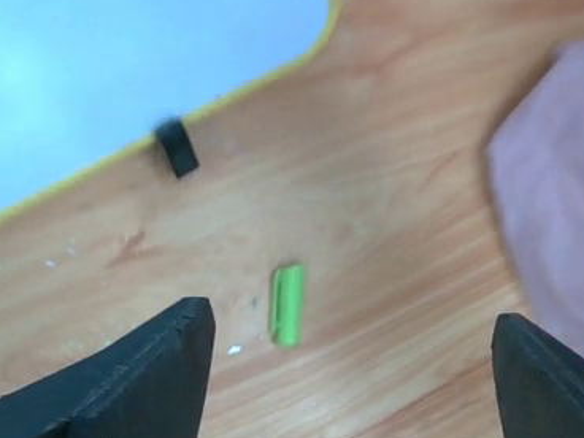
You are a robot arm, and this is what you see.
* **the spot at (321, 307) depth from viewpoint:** 0.362 m
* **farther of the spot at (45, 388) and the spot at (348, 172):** the spot at (348, 172)
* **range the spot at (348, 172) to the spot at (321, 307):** 0.074 m
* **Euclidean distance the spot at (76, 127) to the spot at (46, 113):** 0.015 m
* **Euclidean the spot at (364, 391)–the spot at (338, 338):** 0.032 m
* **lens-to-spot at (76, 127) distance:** 0.288 m
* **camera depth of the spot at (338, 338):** 0.363 m
